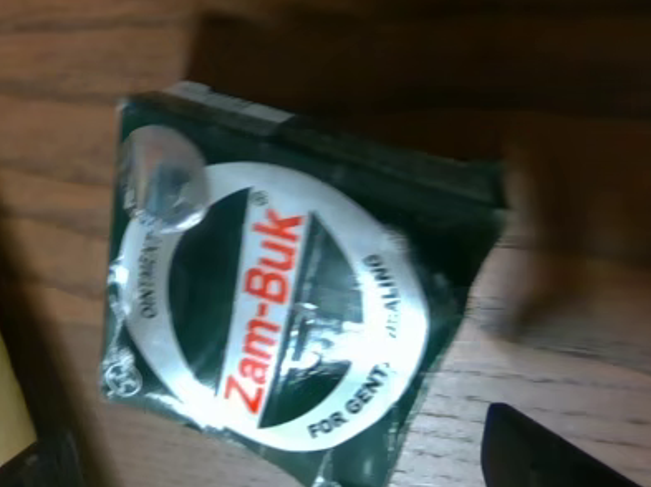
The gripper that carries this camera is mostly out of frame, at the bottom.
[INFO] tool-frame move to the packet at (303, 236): 1 centimeter right, 4 centimeters up, 0 centimeters forward
